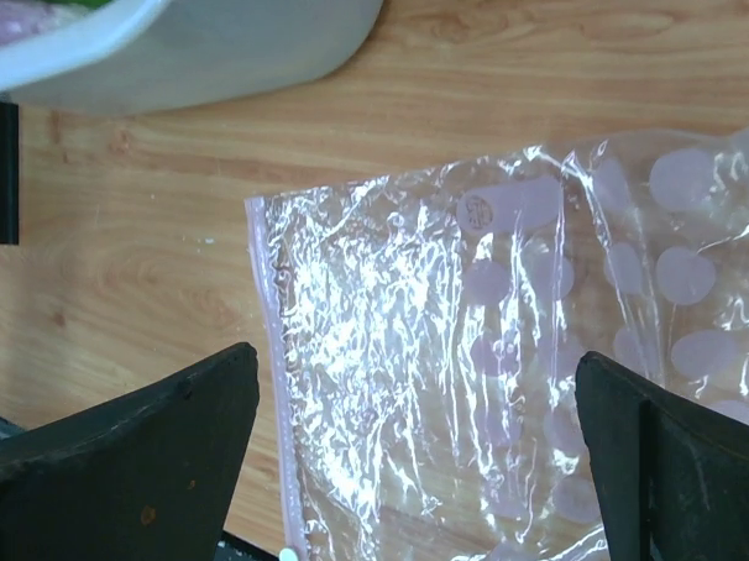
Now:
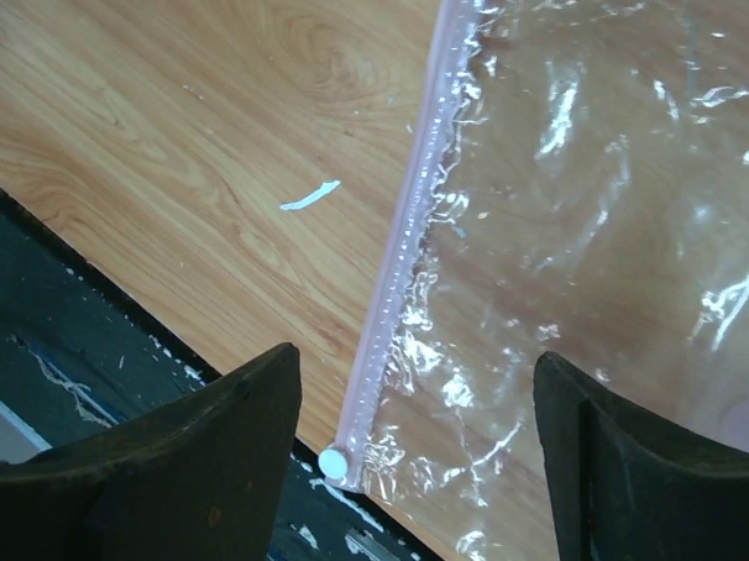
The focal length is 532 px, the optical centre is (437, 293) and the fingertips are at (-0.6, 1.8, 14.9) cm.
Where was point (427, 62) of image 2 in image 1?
[256, 286]
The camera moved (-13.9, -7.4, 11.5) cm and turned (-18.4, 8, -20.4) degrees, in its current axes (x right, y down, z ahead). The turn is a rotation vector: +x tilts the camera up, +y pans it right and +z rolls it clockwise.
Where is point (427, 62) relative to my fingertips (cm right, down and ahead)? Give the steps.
Same point in image 1: (256, 286)
Lens distortion: small
Corrected for the turn = (256, 286) rotated by (18.4, -8, 20.4) degrees = (200, 17)
Shift in x = 200 − 427 = -227 px
Pixels from centre = 200 − 437 = -237 px
Depth = (focal length × move right − pixels from centre × move ahead) ÷ shift = (532 × (-13.9) − (-237) × 11.5) ÷ (-227) = (-7394.8 − (-2725.5)) ÷ (-227) = -4669.3 ÷ (-227) = 20.6 cm
Right of the camera = (x − centre x) × depth ÷ focal length = (427 − 437) × 20.6 ÷ 532 = -0.4 cm
Down from the camera = (y − centre y) × depth ÷ focal length = (62 − 293) × 20.6 ÷ 532 = -8.9 cm
Offset = (right, down, depth) − fingertips = (-0.4, -8.9, 20.6) − (-0.6, 1.8, 14.9) = (0.2, -10.7, 5.7) cm
Between the fingers? no
